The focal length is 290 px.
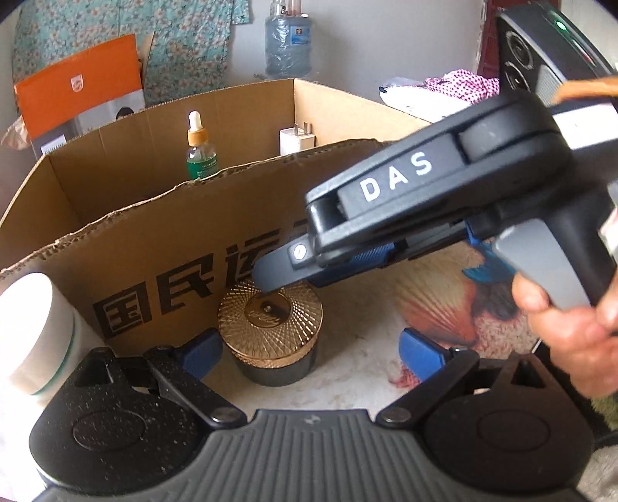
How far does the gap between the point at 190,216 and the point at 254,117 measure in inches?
10.09

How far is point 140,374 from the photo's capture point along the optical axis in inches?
3.22

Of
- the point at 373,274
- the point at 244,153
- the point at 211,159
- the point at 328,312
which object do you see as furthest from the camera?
the point at 244,153

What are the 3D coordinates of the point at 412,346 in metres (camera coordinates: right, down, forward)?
(0.047, 0.038, 0.125)

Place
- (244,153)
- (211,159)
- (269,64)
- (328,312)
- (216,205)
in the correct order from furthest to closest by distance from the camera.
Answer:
(269,64)
(244,153)
(211,159)
(328,312)
(216,205)

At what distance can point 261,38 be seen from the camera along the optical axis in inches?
51.47

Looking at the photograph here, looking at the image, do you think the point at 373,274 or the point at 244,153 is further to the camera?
the point at 244,153

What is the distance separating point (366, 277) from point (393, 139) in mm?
126

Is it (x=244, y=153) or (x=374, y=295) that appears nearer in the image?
(x=374, y=295)

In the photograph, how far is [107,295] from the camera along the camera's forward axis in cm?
12.3

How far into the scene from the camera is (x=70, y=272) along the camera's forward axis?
101 mm

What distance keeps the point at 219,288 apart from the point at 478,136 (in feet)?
0.514

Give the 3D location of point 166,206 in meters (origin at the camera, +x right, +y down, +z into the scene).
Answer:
(-0.065, -0.026, 0.116)

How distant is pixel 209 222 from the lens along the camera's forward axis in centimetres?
13.6

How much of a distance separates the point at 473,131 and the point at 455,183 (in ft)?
0.058

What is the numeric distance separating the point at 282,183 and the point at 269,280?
0.051 meters

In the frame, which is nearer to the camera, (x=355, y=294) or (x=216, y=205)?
(x=216, y=205)

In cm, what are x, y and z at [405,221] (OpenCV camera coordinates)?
(2.8, -1.3, 8.2)

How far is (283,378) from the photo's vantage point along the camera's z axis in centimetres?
16.1

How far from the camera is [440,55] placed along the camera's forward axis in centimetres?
186.3

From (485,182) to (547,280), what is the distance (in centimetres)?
7.0

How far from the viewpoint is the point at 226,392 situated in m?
0.167

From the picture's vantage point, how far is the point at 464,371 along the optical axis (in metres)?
0.078
